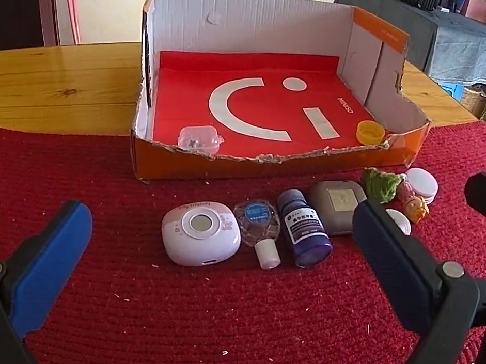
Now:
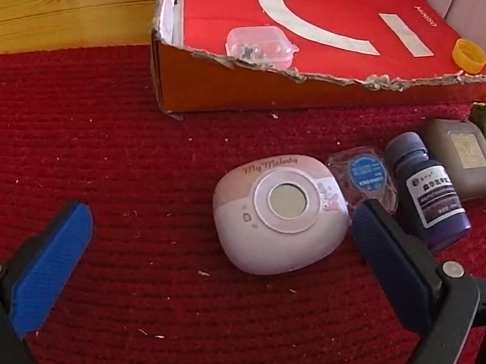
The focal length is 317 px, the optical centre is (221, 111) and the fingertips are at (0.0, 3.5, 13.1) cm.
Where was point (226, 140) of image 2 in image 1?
[175, 196]
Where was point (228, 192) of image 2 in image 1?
[169, 218]
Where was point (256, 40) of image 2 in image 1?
[198, 135]
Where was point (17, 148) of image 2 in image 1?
[44, 194]
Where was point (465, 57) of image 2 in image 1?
[366, 134]
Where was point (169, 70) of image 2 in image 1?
[140, 154]
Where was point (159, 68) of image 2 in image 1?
[135, 153]
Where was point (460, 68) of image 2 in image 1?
[358, 143]
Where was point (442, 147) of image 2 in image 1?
[321, 198]
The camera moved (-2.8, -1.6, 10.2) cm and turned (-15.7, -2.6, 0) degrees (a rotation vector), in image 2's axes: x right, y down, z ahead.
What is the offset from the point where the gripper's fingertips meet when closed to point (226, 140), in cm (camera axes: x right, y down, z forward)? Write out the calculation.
In image 1: (175, 196)
Lens distortion: small
Corrected for the turn = (175, 196) rotated by (15.7, 2.6, 0) degrees = (191, 107)
Disparity in x = 191 - 226 = -35 px
Pixels from centre = 191 - 221 = -30 px
Depth = (focal length * move right - pixels from centre * move ahead) / disparity = (317 * (-2.8) - (-30) * 10.2) / (-35) = (-887.6 - (-306)) / (-35) = -581.6 / (-35) = 16.6 cm
Right of the camera = (x - centre x) * depth / focal length = (226 - 221) * 16.6 / 317 = 0.3 cm
Down from the camera = (y - centre y) * depth / focal length = (140 - 111) * 16.6 / 317 = 1.5 cm
Offset = (right, down, depth) - fingertips = (0.3, 1.5, 16.6) - (0.0, 3.5, 13.1) = (0.3, -2.0, 3.5) cm
Between the fingers? no
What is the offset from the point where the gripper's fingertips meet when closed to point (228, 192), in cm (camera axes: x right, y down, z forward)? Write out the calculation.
In image 1: (169, 218)
Lens distortion: too large to triangulate
Depth by eye: about 11.6 cm
Right of the camera = (x - centre x) * depth / focal length = (228 - 221) * 11.6 / 317 = 0.3 cm
Down from the camera = (y - centre y) * depth / focal length = (192 - 111) * 11.6 / 317 = 3.0 cm
Offset = (right, down, depth) - fingertips = (0.3, 3.0, 11.6) - (0.0, 3.5, 13.1) = (0.3, -0.5, -1.5) cm
Between the fingers? yes
